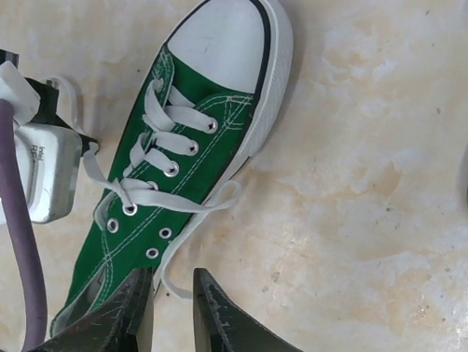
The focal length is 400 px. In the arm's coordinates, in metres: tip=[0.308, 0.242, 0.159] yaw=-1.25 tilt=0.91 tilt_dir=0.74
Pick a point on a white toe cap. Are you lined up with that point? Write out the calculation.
White toe cap: pixel (217, 41)
Where the gripper would land if it went straight down: (271, 237)
Gap right in the picture ~ -0.021 m
Gap up in the picture ~ 0.118 m
Picture right, in the arm's axes = (cos(yaw), sin(yaw)) = (cos(-1.25), sin(-1.25)) = (0.315, -0.949)
Picture up, in the arm's axes = (-sin(yaw), cos(yaw)) = (0.949, 0.315)
Move = gap right * picture right + gap up * picture up = -0.021 * (0.315, -0.949) + 0.118 * (0.949, 0.315) = (0.105, 0.057) m
New position = tip + move = (0.308, 0.242) + (0.105, 0.057) = (0.413, 0.299) m
Length of the move = sqrt(0.105**2 + 0.057**2) = 0.119 m
Lined up (within 0.02 m)? 0.119 >= 0.02, so no
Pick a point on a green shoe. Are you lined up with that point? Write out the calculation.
Green shoe: pixel (206, 106)
Where the gripper would land if it went straight down: (271, 237)
Gap right in the picture ~ -0.025 m
Gap up in the picture ~ 0.080 m
Picture right, in the arm's axes = (cos(yaw), sin(yaw)) = (cos(-1.25), sin(-1.25)) = (0.315, -0.949)
Picture up, in the arm's axes = (-sin(yaw), cos(yaw)) = (0.949, 0.315)
Move = gap right * picture right + gap up * picture up = -0.025 * (0.315, -0.949) + 0.080 * (0.949, 0.315) = (0.068, 0.049) m
New position = tip + move = (0.308, 0.242) + (0.068, 0.049) = (0.376, 0.291) m
Length of the move = sqrt(0.068**2 + 0.049**2) = 0.084 m
Lined up (within 0.02 m)? 0.084 >= 0.02, so no
